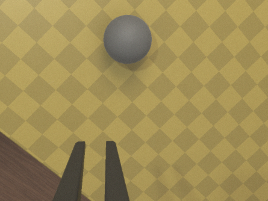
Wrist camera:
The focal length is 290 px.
**Question:** What forward advance puts the fingertips level with the ball?
[A] 17.4 cm
[B] 8.9 cm
**Answer:** A

**Question:** What left-right shift would put the TCP in line with the ball?
[A] left: 2.6 cm
[B] right: 2.6 cm
**Answer:** B

